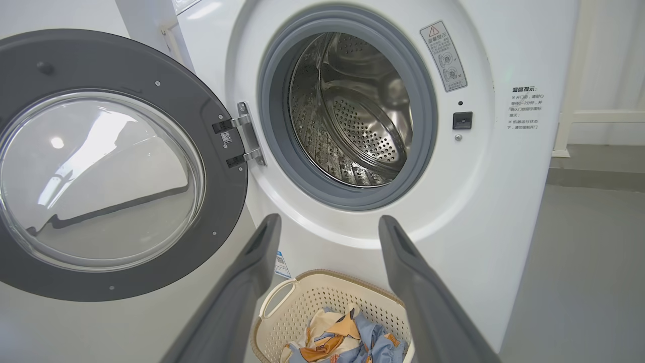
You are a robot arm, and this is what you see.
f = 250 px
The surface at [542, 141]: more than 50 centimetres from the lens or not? No
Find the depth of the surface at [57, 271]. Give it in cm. Roughly 39.6 centimetres from the viewpoint.
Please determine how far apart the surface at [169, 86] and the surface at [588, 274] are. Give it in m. Looks like 0.976 metres.
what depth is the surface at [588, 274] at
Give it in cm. Looks like 55.5 centimetres.
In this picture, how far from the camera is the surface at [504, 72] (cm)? Roughly 24.9 centimetres.
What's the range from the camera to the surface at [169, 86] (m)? 0.407 metres.
